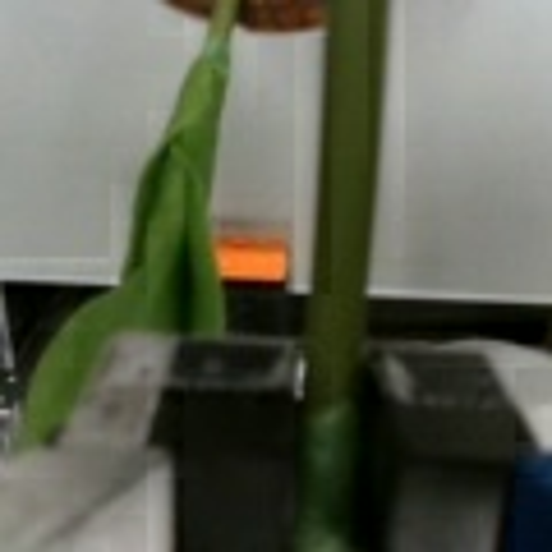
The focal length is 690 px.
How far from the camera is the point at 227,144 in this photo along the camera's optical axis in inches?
12.01

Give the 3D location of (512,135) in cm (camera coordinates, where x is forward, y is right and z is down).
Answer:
(30.0, 9.2, -6.9)

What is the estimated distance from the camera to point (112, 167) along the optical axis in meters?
0.31

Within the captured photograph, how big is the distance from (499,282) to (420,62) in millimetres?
110

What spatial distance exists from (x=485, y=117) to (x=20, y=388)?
403 mm

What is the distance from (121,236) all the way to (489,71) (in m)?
0.18

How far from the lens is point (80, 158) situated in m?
0.31

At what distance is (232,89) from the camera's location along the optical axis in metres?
0.29

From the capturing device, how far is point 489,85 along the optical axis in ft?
0.95

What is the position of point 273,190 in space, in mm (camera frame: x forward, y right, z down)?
(314, -11, -48)

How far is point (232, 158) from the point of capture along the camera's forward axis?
0.31 metres

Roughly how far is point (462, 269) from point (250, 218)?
0.10 m

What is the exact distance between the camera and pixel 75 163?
1.014ft

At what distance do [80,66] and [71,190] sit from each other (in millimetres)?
54

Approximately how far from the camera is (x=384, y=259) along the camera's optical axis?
12.95 inches

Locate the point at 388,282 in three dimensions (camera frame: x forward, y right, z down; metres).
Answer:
(0.335, 0.044, -0.007)

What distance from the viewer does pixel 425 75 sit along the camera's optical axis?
29.0 centimetres

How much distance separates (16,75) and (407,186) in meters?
0.17
